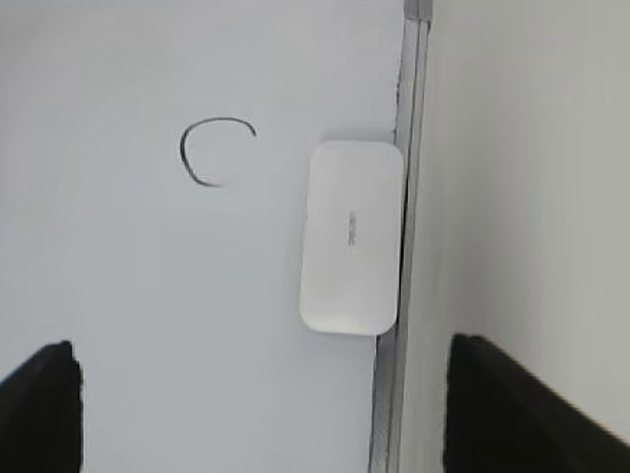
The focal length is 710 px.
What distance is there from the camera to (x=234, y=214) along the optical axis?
1.633 ft

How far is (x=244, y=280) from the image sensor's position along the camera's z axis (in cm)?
48.2

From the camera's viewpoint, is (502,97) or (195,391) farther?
(502,97)

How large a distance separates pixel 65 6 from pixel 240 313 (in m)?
0.292

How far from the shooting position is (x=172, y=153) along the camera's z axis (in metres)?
0.514

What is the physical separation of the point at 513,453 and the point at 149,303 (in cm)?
41.2

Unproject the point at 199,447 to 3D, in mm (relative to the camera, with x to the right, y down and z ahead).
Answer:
(-74, 135, 449)

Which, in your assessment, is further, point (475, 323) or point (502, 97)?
point (502, 97)

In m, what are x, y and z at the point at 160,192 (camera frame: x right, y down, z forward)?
(-0.112, -0.032, 0.505)

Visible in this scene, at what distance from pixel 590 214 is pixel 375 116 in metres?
0.161

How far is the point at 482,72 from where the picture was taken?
53.6cm

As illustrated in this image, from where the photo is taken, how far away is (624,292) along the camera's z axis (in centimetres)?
48.2

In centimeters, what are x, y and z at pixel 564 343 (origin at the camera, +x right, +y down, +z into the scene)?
(16.1, 7.0, 47.3)

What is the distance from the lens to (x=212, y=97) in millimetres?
527

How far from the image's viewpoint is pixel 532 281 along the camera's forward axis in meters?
0.487

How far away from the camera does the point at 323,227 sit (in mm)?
481

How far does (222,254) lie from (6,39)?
0.256 m

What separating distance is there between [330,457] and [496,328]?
13.9 cm

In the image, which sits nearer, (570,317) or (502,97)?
(570,317)

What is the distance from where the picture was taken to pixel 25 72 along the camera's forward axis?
0.542 meters

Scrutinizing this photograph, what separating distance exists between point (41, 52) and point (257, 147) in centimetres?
19.4
